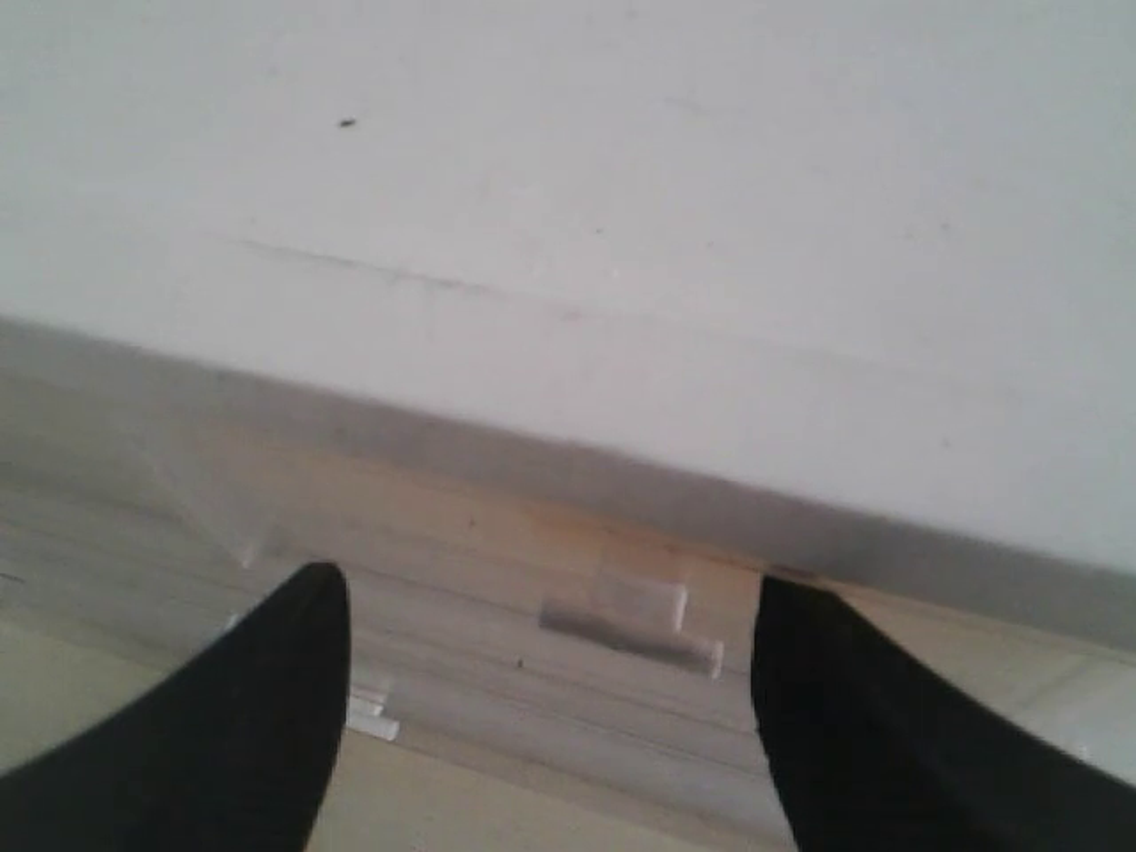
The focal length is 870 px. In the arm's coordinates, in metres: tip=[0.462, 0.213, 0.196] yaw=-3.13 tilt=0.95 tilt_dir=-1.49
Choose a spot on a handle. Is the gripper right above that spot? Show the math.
Handle: pixel (627, 627)
Where the gripper would land: (605, 834)
Error right in the picture ~ 0.009 m
Error up in the picture ~ 0.006 m
Picture right, in the arm's axes = (cos(yaw), sin(yaw)) = (cos(-3.13), sin(-3.13)) = (-1.000, -0.012)
Picture up, in the arm's axes = (-sin(yaw), cos(yaw)) = (0.012, -1.000)
Move = error right * picture right + error up * picture up = 0.009 * (-1.000, -0.012) + 0.006 * (0.012, -1.000) = (-0.009, -0.006) m
Target = tip + move = (0.462, 0.213) + (-0.009, -0.006) = (0.453, 0.207) m
Distance to move = sqrt((-0.009)**2 + (-0.006)**2) = 0.011 m
Lined up (within 0.02 m)? 0.011 < 0.02, so yes
